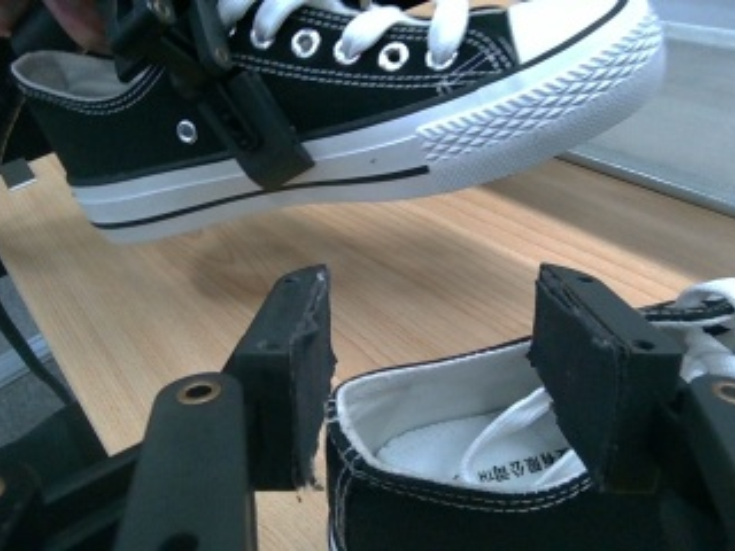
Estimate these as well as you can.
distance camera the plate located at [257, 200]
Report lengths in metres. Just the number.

Not in frame.

Where in the image can you see the lifted sneaker?

[364, 92]

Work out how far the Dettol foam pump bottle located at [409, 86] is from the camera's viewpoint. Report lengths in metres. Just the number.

Not in this picture.

